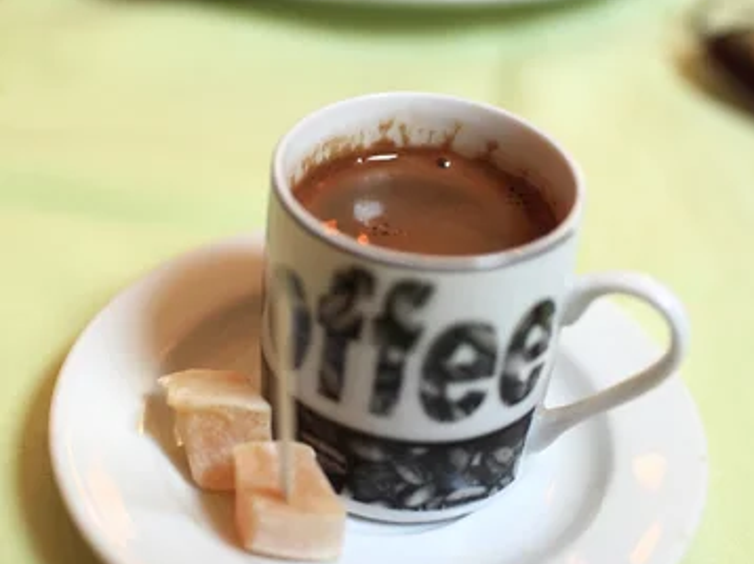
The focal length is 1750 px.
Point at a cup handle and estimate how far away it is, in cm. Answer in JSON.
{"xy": [628, 384], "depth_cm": 34.3}
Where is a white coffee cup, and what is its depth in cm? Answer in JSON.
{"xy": [434, 320], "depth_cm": 31.9}
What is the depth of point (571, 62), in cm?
52.6
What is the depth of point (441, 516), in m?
0.337
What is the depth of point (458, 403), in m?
0.328
